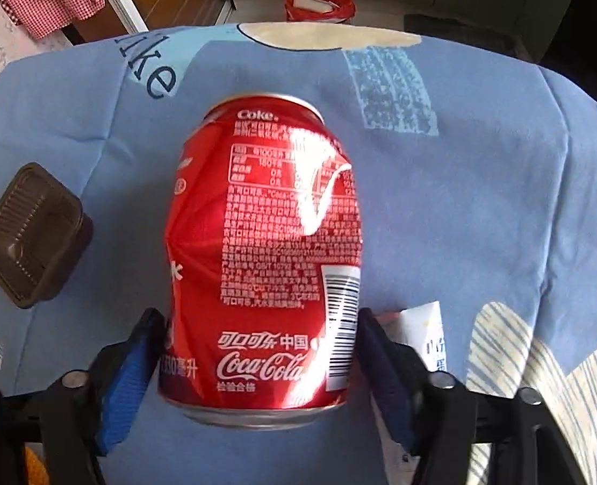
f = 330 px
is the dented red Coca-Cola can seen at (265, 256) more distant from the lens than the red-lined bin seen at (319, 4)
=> No.
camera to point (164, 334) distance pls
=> Approximately 10.0 cm.
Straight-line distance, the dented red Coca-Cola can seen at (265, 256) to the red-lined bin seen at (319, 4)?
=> Approximately 120.0 cm.
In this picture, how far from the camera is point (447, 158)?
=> Approximately 12.4 cm.
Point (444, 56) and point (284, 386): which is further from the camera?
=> Point (444, 56).
